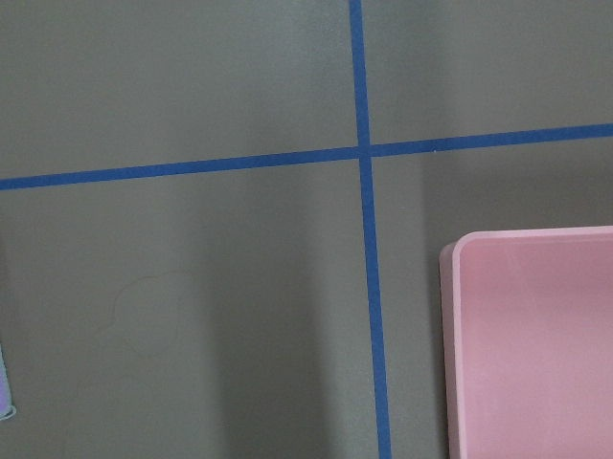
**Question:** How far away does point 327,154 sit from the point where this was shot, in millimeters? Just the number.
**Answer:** 373

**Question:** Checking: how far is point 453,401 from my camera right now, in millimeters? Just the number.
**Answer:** 300

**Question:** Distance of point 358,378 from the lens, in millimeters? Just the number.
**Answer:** 367

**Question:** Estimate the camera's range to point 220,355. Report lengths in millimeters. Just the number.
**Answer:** 382

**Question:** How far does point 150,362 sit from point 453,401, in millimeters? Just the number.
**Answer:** 253

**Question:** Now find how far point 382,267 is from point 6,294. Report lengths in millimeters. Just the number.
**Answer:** 343

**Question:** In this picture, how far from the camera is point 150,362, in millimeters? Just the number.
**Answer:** 389

